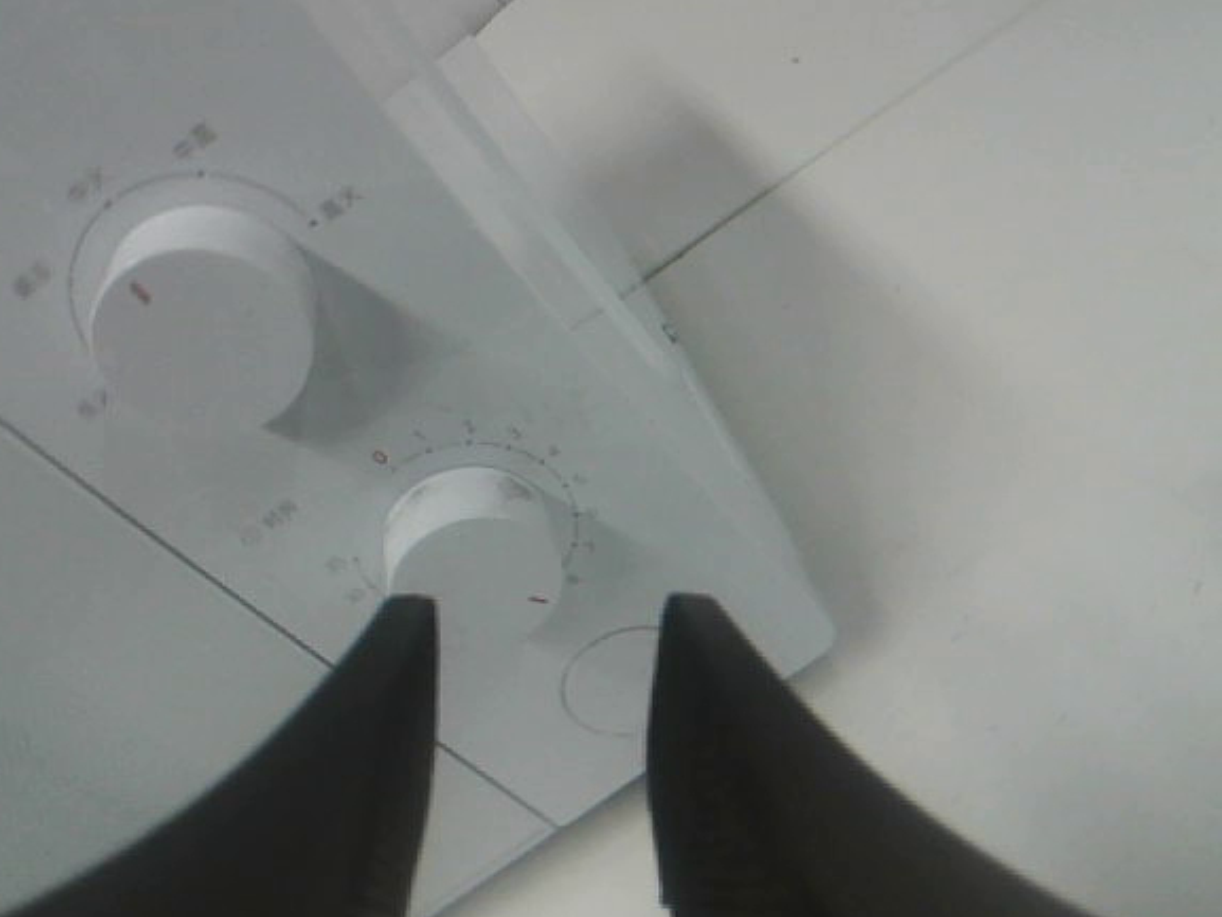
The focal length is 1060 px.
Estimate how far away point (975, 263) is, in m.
0.36
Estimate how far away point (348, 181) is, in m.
0.19
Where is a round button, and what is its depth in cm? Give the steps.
Position in the image: (202, 314)
Opposite edges: (182, 422), (225, 208)
Size in the image = √((225 - 182)² + (422 - 208)²) = 218 px
Physical size ≈ 3.8 cm
Distance from the camera = focal length × physical size / size in the image = 1060 × 3.8 / 218 = 18.5 cm
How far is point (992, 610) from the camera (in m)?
0.26
